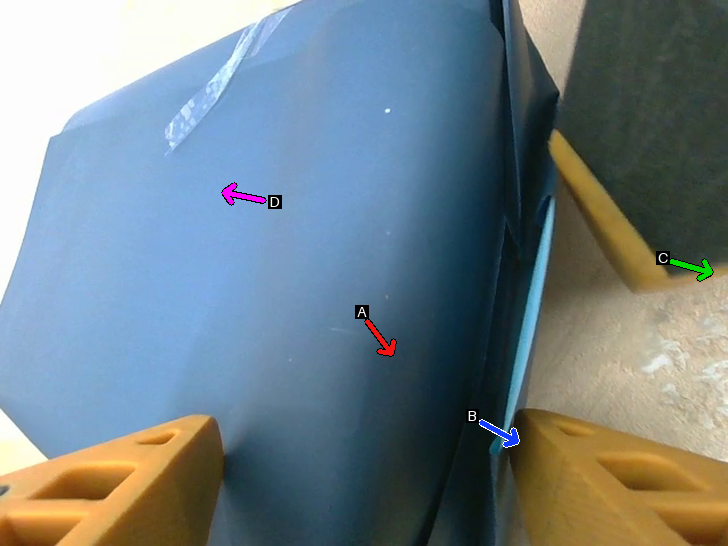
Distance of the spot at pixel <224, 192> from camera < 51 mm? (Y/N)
N
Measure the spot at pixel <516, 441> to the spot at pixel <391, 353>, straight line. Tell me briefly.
33 mm or so.
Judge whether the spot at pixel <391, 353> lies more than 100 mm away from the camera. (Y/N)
N
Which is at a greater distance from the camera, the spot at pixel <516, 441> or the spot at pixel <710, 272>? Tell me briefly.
The spot at pixel <516, 441> is more distant.
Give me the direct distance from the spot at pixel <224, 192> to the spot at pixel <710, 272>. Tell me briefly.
The distance is about 105 mm.
